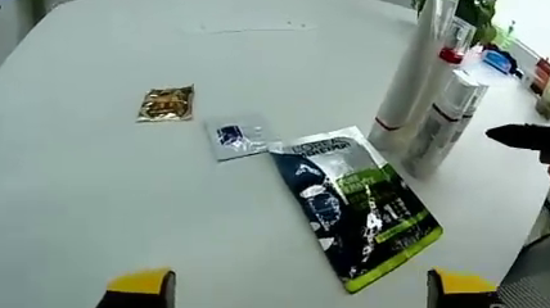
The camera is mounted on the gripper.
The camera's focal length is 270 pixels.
If this photo were flipped vertically, top to bottom, would the potted green plant be on the right or left side of the small silvery packet at pixel (238,136)?
Right.

If you ran np.fliplr on the photo, which side would the small gold foil packet at pixel (163,104) appear on, left or right?
Right.

For a viewer looking at a mirror reflection of this photo, which item sits on the right-hand side, the small silvery packet at pixel (238,136) or the potted green plant?
The small silvery packet.

Would the small gold foil packet at pixel (163,104) appear on the right or left if this photo were shown unmirrored?
Left.

